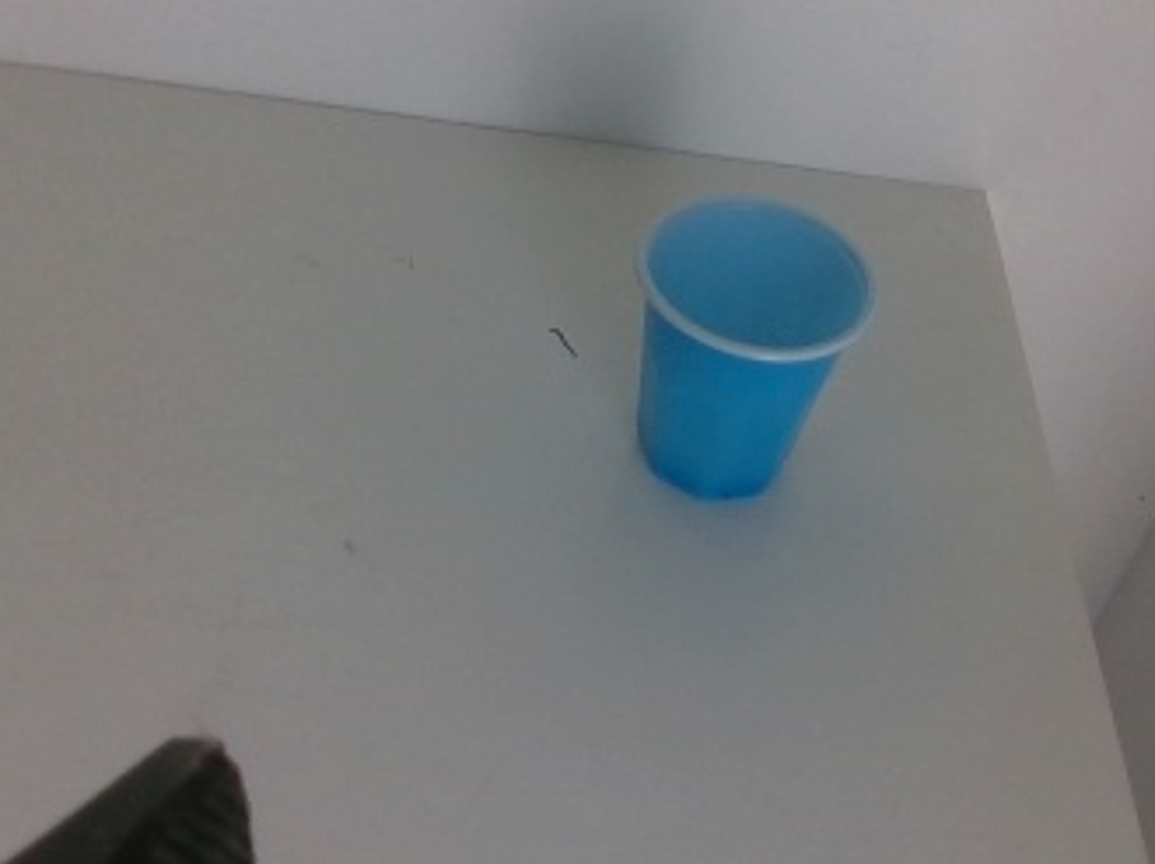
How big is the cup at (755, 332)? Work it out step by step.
Physical size ≈ 9.3 cm
Endpoints: (752, 496), (759, 202)
Apparent size = √((759 − 752)² + (496 − 202)²) = 294 px
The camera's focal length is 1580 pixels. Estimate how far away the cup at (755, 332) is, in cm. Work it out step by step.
Distance = focal length × physical size / apparent size = 1580 × 9.3 / 294 = 50.0 cm
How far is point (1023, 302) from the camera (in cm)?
70.7
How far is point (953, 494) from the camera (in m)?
0.53
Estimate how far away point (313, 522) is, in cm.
47.8
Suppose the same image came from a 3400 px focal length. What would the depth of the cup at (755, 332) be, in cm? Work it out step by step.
Distance = focal length × physical size / apparent size = 3400 × 9.3 / 294 = 107.6 cm
